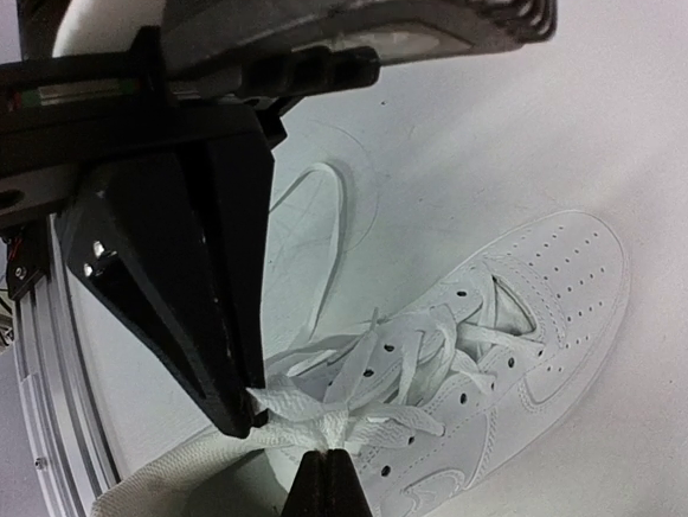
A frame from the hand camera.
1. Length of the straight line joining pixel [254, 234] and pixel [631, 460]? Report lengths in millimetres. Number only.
229
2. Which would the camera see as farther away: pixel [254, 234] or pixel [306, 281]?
pixel [306, 281]
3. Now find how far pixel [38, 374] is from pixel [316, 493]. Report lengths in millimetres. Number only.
357
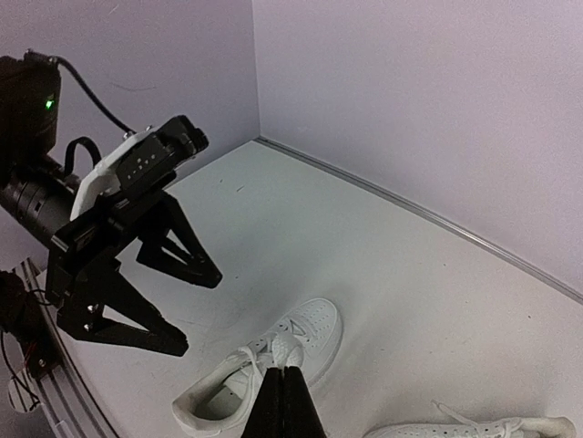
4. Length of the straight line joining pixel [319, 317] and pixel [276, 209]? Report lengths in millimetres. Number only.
314
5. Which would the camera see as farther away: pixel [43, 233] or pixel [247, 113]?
pixel [247, 113]
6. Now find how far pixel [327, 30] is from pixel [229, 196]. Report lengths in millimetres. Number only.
456
